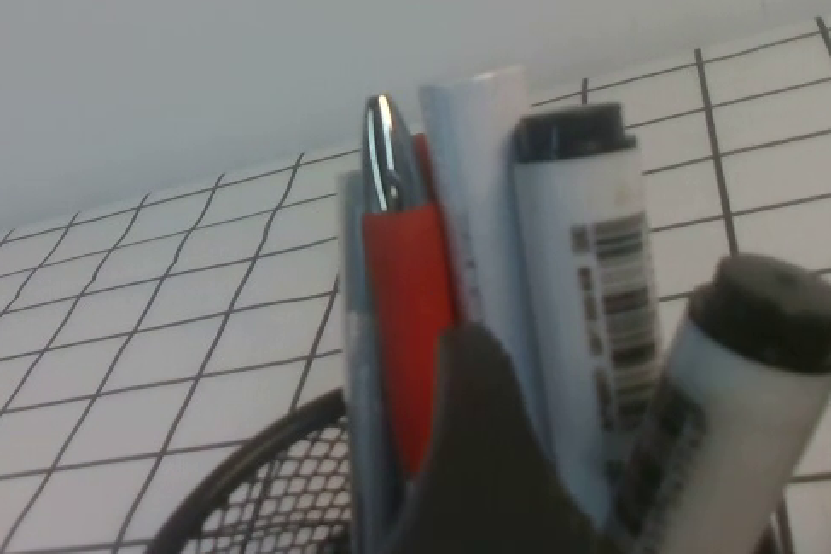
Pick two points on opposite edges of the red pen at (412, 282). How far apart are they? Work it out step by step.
True size: about 1.1 cm
Edge pixels: (371, 288), (449, 277)
Size in pixels = sqrt((449 - 371)^2 + (288 - 277)^2) = 79 px
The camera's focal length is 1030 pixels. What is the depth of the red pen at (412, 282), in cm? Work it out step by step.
Depth = focal length * true size / size in pixels = 1030 * 1.1 / 79 = 14.3 cm
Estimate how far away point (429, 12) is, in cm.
51.7
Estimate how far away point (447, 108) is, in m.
0.14
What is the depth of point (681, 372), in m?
0.11
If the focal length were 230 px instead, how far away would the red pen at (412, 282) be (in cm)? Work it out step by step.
Depth = focal length * true size / size in pixels = 230 * 1.1 / 79 = 3.2 cm
